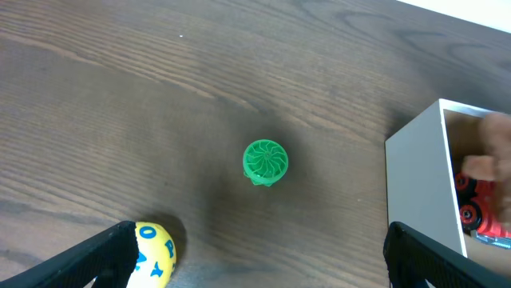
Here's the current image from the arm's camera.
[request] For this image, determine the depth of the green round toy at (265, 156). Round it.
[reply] Around 29 cm.
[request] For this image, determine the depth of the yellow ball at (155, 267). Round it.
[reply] Around 21 cm.
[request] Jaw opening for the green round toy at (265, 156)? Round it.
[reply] Around 5 cm, I'd say.
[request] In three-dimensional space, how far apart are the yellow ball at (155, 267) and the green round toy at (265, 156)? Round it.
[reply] Around 15 cm.
